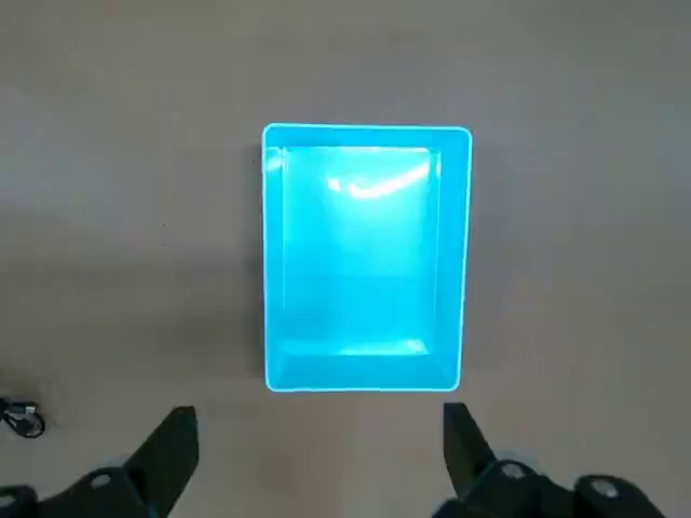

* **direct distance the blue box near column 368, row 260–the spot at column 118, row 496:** 51.0 cm.
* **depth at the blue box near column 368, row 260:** 59.1 cm.
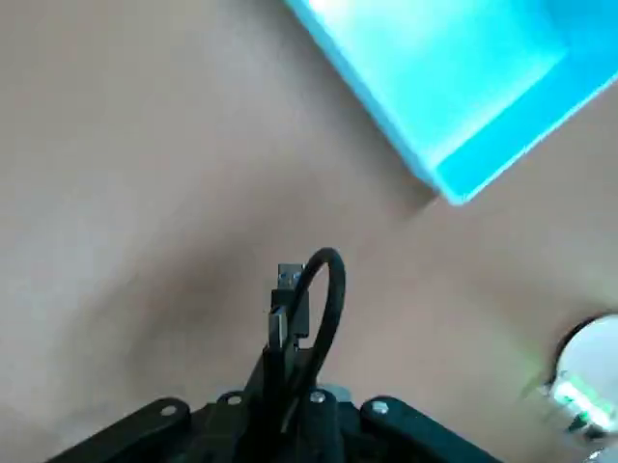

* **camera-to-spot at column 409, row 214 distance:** 47.7 cm.
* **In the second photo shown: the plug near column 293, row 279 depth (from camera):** 16.3 cm.
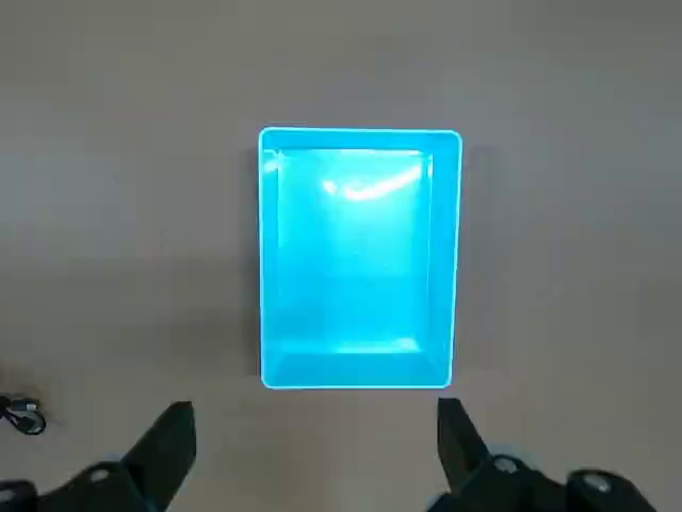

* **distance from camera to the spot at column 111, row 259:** 58.6 cm.
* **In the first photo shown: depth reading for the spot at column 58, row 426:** 60.2 cm.
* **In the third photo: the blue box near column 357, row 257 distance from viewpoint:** 59.9 cm.
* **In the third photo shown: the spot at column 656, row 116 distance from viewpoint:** 58.4 cm.
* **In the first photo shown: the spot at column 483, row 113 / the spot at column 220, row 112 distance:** 35.5 cm.
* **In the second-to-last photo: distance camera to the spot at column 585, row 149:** 49.0 cm.
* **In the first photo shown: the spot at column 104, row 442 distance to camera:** 60.7 cm.
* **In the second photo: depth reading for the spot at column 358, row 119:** 43.5 cm.
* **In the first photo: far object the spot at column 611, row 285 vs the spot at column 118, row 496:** The spot at column 611, row 285.
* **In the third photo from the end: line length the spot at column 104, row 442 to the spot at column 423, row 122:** 64.9 cm.
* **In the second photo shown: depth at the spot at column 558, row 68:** 44.3 cm.
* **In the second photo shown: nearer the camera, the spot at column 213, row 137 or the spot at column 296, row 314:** The spot at column 296, row 314.
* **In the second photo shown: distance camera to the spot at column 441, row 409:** 55.6 cm.
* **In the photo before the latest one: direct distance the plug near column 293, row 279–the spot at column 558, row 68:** 46.7 cm.
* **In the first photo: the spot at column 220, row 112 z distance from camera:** 55.8 cm.
